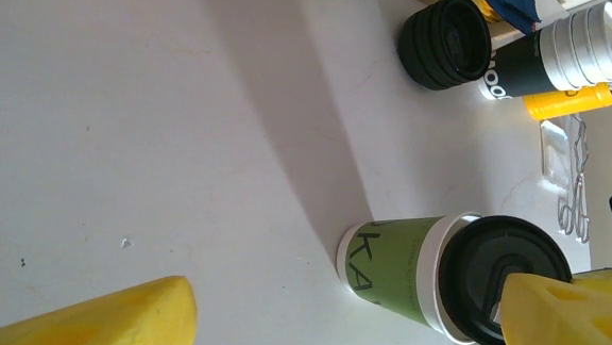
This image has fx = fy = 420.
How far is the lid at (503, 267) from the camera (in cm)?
28.9
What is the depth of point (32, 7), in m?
0.238
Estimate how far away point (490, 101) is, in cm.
57.1
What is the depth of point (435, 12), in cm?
40.9
